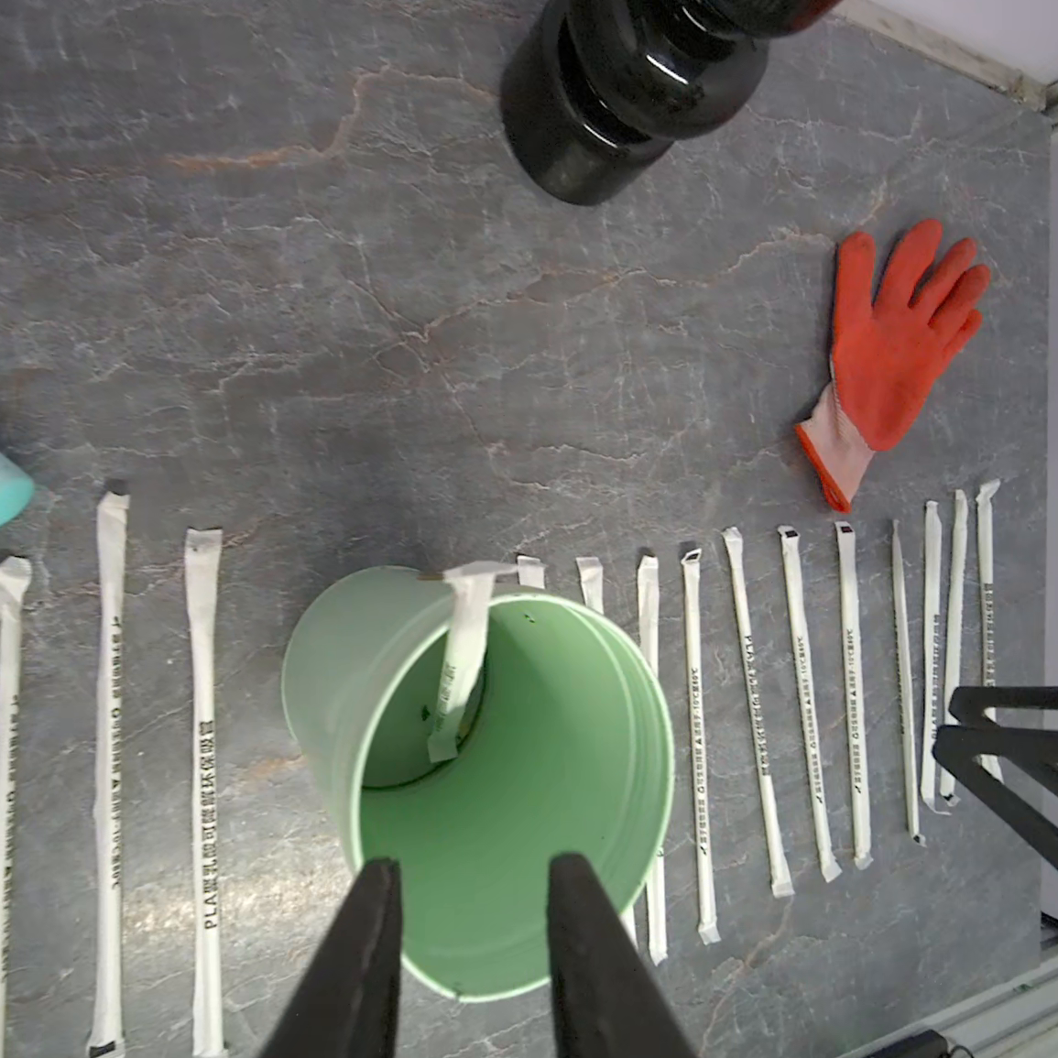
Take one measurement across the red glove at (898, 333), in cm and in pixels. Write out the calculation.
Physical span ≈ 18.1 cm
Edge pixels: (867, 467), (925, 220)
Apparent span = sqrt((925 - 867)^2 + (467 - 220)^2) = 254 px
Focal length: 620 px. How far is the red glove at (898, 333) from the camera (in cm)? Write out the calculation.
Distance = focal length * physical span / apparent span = 620 * 18.1 / 254 = 44.2 cm
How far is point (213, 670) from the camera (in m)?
0.288
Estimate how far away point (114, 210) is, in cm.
27.4
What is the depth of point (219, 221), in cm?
29.0
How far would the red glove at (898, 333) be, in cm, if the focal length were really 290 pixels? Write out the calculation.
Distance = focal length * physical span / apparent span = 290 * 18.1 / 254 = 20.7 cm
